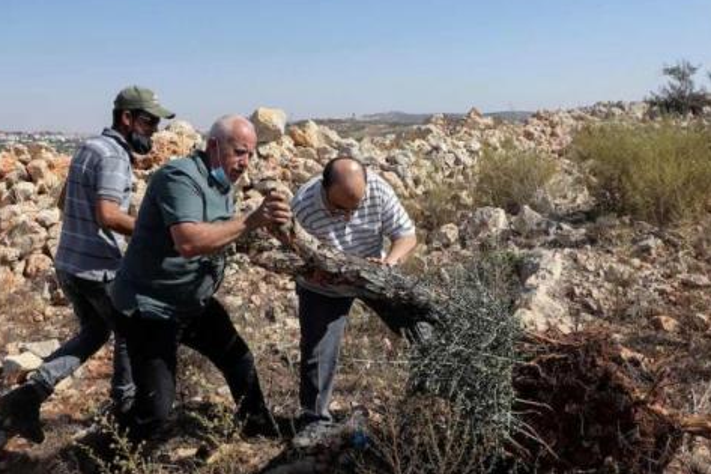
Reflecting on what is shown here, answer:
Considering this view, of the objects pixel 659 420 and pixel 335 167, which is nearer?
pixel 659 420

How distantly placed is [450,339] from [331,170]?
95 centimetres

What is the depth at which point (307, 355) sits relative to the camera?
3.00m

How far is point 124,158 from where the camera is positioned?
9.85 ft

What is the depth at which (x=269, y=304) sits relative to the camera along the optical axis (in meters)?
4.63

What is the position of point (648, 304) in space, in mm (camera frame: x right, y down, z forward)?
(1992, 459, 4175)

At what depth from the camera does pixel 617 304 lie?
4.19 m

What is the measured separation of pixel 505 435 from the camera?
2289mm

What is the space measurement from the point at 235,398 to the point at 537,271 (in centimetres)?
249

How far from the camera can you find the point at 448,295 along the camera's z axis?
265 centimetres

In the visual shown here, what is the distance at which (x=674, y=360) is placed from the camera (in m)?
3.42

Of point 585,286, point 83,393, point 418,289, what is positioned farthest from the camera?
point 585,286

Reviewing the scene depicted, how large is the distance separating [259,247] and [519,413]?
122 centimetres

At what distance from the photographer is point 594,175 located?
6.60 metres

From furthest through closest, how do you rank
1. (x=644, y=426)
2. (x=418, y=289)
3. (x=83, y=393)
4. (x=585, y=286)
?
(x=585, y=286) > (x=83, y=393) > (x=418, y=289) > (x=644, y=426)

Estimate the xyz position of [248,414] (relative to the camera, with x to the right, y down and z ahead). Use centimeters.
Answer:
(-53, 88, 313)

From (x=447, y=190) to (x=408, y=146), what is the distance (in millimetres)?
2422

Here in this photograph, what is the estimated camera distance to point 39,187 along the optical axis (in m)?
6.89

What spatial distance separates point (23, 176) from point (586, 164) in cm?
636

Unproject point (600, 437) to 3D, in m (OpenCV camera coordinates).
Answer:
(0.93, 0.76, 2.31)

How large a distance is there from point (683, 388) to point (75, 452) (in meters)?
3.10

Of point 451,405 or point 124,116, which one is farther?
point 124,116

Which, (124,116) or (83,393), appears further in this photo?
(83,393)
